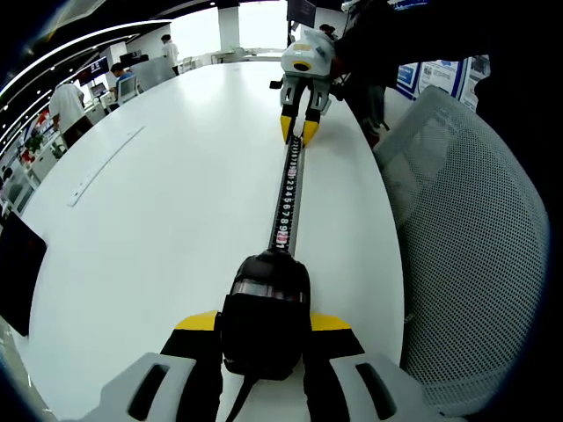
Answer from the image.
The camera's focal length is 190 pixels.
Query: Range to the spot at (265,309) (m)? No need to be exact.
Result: ~0.08 m
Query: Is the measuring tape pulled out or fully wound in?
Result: The measuring tape is pulled out.
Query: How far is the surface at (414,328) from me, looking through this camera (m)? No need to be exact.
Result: ~0.14 m
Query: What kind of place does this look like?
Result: It looks like a bright indoor office or lab with people working in the background.
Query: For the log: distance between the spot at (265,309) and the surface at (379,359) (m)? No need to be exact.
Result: ~0.06 m
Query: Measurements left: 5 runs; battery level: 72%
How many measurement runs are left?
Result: 5 runs
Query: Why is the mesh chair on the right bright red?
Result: It isn't red; the mesh chair on the right is grey.
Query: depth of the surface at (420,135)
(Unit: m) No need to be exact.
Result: ~0.22 m
